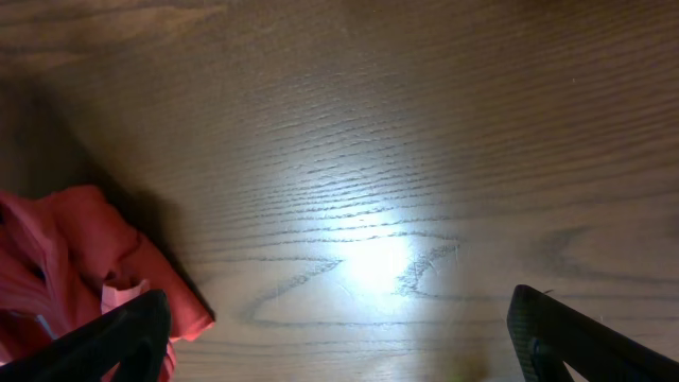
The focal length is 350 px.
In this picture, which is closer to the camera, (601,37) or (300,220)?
(601,37)

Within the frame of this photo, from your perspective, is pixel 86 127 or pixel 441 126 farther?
pixel 86 127

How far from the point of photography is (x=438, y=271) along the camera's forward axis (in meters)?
0.247

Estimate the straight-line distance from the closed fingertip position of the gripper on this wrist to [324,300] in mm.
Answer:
187

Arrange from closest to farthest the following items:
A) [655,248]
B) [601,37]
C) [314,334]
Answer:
1. [601,37]
2. [655,248]
3. [314,334]

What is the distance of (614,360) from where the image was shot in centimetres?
6.0

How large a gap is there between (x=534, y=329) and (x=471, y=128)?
14.6 cm

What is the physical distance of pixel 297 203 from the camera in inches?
9.60

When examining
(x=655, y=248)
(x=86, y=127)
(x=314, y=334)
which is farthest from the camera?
(x=314, y=334)

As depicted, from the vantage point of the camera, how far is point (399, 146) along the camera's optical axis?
0.218 metres

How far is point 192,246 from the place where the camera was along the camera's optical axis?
273 millimetres

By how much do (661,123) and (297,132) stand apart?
209mm

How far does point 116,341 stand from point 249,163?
0.173 meters

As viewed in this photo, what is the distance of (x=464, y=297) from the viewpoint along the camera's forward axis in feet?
0.829

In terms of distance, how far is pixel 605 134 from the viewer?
19.7 cm

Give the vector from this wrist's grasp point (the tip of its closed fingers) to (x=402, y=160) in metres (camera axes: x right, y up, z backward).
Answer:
(0.043, 0.053, -0.126)

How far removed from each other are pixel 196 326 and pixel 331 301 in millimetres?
116

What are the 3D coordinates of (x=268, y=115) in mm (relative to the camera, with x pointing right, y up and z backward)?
(-43, 48, -222)

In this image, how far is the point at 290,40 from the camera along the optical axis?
20.4 cm

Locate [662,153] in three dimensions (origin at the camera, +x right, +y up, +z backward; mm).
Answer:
(187, 21, -196)

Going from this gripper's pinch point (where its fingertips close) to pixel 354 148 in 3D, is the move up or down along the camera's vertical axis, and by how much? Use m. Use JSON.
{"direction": "up", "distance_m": 0.061}

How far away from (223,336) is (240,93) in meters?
0.215

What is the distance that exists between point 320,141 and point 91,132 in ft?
0.556

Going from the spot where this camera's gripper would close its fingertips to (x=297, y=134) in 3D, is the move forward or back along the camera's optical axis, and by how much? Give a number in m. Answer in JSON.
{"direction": "forward", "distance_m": 0.130}

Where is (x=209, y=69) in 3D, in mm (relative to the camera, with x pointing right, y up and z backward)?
(-80, 76, -217)

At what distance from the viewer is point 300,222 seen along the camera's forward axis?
0.249 meters

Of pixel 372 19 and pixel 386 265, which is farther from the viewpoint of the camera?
pixel 386 265
